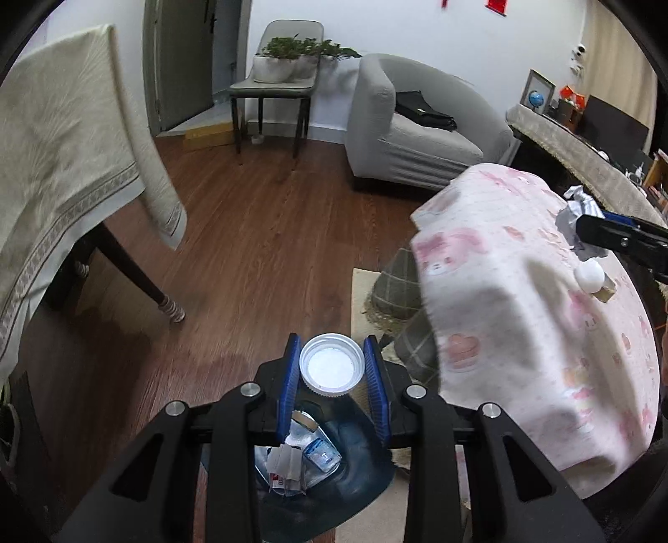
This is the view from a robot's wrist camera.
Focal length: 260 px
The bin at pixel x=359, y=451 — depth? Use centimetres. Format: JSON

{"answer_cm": 45.9}

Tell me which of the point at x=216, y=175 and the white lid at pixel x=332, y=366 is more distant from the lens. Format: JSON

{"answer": "point at x=216, y=175"}

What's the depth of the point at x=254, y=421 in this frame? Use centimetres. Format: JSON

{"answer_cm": 6.5}

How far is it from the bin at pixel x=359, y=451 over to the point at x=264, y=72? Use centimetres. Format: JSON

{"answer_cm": 148.3}

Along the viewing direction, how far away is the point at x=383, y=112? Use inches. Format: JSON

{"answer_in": 31.4}

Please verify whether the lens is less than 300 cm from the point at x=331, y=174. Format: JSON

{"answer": true}

